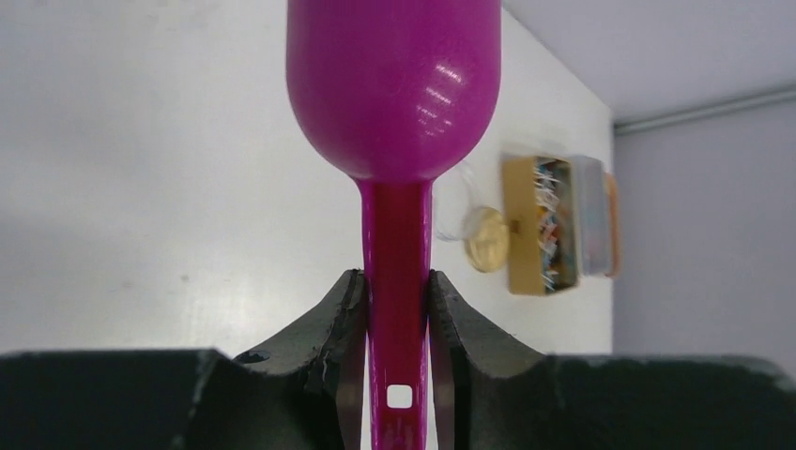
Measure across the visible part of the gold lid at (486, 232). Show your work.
True size ≈ 8.1 cm
Opposite edges: (486, 207), (486, 272)
Size in pixels = 272 - 207 = 65 px
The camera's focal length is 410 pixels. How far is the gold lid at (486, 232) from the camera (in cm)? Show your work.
Distance = focal length · true size / size in pixels = 410 · 8.1 / 65 = 51.1 cm
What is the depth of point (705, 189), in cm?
80.6
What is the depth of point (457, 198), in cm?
49.4
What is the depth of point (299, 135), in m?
0.35
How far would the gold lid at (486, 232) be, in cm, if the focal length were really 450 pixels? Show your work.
Distance = focal length · true size / size in pixels = 450 · 8.1 / 65 = 56.1 cm
